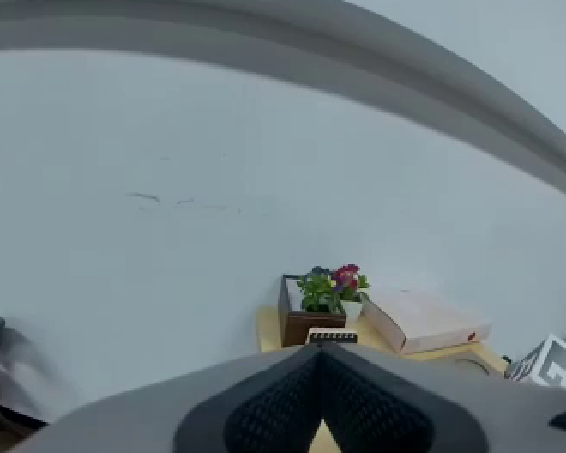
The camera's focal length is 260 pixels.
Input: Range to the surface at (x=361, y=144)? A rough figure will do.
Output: 64 cm, roughly.
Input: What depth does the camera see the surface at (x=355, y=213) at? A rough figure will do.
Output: It's 68 cm away.
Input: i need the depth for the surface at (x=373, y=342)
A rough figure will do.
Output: Close to 57 cm.
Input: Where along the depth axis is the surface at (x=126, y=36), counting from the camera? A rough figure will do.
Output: Approximately 50 cm.
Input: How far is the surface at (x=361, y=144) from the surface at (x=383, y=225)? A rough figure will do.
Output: About 24 cm, straight-line.
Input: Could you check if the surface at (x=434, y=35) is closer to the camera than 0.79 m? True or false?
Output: True
